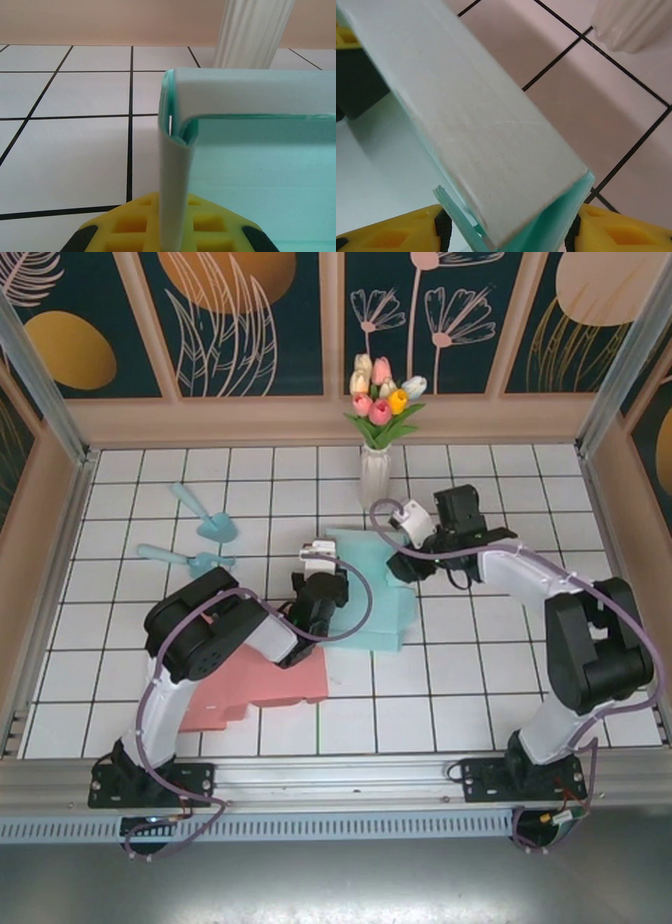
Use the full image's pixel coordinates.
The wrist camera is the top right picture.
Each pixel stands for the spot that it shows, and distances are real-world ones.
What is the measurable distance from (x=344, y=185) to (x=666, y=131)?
0.874 feet

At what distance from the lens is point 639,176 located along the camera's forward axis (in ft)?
0.58

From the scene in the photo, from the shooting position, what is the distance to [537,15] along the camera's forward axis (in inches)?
8.69

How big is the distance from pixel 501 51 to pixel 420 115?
0.489ft

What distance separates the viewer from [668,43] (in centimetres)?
21.0

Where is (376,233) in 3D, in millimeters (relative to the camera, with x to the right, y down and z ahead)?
(-39, 33, 67)

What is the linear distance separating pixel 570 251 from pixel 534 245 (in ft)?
0.08

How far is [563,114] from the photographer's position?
0.19 metres

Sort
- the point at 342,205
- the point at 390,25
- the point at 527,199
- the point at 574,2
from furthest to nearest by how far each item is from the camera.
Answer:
the point at 574,2 > the point at 342,205 > the point at 390,25 > the point at 527,199

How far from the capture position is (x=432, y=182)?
17.8 centimetres

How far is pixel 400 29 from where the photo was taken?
9.1 cm

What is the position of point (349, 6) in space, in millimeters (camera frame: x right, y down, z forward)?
(-64, -50, 94)

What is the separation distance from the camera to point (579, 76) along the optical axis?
0.20m

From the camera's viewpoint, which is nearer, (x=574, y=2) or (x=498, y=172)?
(x=498, y=172)

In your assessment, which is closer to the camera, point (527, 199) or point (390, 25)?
point (527, 199)

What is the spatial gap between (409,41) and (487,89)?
0.124ft

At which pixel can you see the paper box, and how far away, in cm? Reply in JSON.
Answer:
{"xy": [479, 124], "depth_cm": 7.7}

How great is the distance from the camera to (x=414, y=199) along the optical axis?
0.573ft
